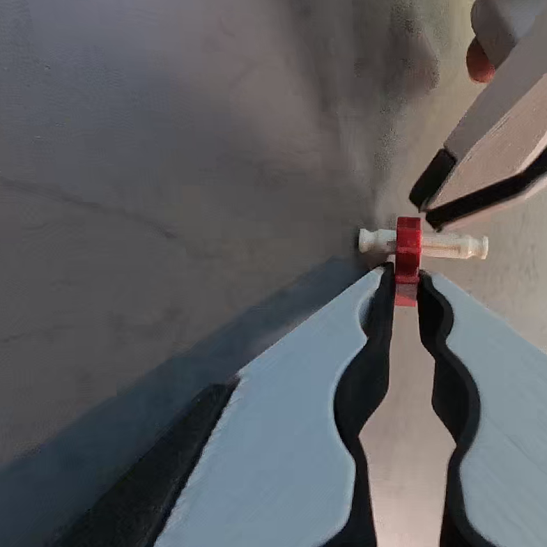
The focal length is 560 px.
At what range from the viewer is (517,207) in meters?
0.21

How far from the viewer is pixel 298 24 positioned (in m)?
0.13

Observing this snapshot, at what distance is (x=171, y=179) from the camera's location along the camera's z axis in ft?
0.37

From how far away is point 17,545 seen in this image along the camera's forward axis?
3.76 inches

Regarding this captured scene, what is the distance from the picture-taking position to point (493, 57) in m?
0.16
